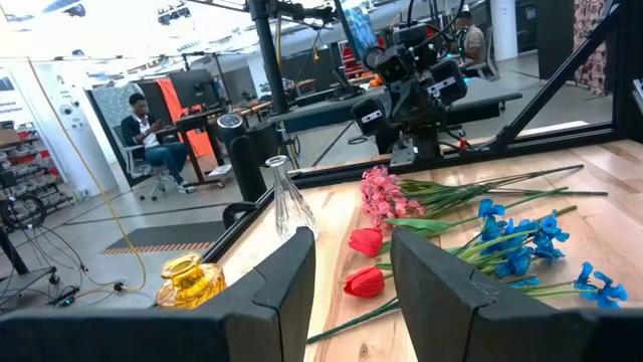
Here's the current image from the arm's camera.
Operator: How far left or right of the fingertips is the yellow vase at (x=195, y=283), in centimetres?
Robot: 14.6 centimetres left, more or less.
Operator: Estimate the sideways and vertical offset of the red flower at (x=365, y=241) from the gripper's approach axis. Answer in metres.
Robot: It's 0.044 metres right and 0.169 metres down in the gripper's frame.
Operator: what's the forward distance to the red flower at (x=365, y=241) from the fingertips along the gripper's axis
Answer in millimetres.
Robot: 292 millimetres forward.
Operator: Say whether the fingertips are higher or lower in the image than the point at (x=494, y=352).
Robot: In the image, the fingertips appear higher than the point at (x=494, y=352).
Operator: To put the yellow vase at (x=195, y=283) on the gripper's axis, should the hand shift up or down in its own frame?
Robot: Shift down.
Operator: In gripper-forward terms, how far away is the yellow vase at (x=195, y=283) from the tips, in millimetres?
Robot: Something like 187 millimetres.
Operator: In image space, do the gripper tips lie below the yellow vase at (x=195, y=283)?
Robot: No.
